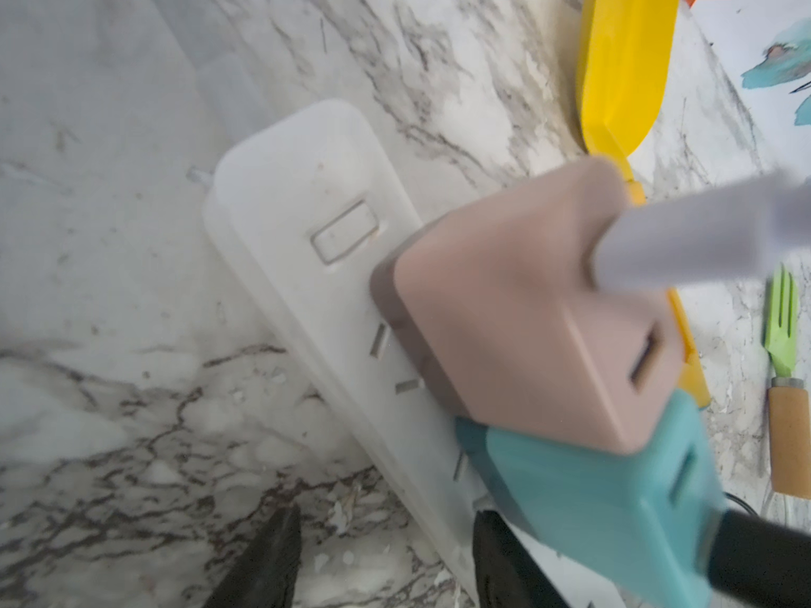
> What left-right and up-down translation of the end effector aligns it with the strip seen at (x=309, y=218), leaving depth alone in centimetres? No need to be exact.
2 cm to the left / 7 cm up
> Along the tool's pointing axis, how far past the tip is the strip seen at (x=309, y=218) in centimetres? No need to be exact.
4 cm
